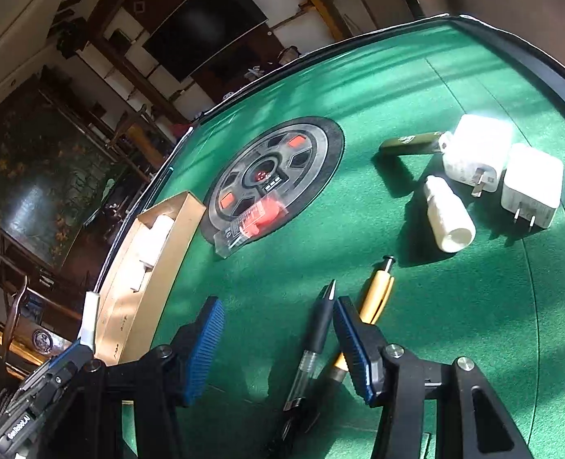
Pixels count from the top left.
Q1. Relative to the camera, is the small white bottle at (449, 217) nearer than the surface at (266, 44)? Write 1 for yes and 0 for no.
A1. 1

Q2. Relative to the camera, is the olive stick at (408, 142) nearer than the yellow pen at (377, 291)? Write 1 for yes and 0 for no.
A2. 0

Q3. Relative to the camera, is the surface at (131, 89) nearer than the black pen at (319, 323)? Write 1 for yes and 0 for no.
A3. 0

Q4. Relative to the camera, is the surface at (451, 330) nearer than the surface at (171, 282)? Write 1 for yes and 0 for no.
A4. 1

Q5. Relative to the camera, is the surface at (298, 446) nearer than the surface at (218, 237)? Write 1 for yes and 0 for no.
A5. 1

